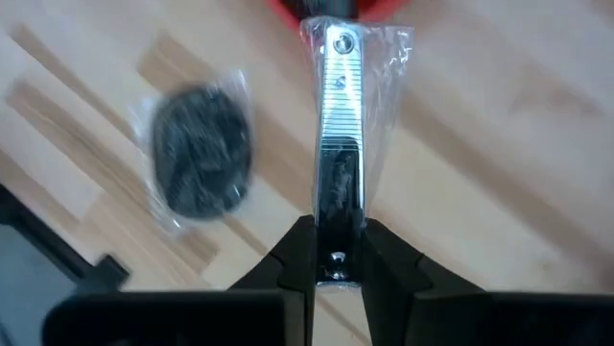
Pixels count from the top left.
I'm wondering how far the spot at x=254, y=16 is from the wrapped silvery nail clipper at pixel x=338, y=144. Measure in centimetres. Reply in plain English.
The wrapped silvery nail clipper at pixel x=338, y=144 and the spot at x=254, y=16 are 17.2 centimeters apart.

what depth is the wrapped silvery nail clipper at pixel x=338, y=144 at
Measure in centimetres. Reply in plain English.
The camera sees the wrapped silvery nail clipper at pixel x=338, y=144 at a depth of 9.3 centimeters.

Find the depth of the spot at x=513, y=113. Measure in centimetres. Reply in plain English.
Along the camera's viewing axis, the spot at x=513, y=113 is 20.4 centimeters out.

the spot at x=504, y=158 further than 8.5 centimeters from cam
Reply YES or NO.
YES

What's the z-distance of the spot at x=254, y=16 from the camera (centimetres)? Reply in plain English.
The spot at x=254, y=16 has a depth from the camera of 22.2 centimeters.

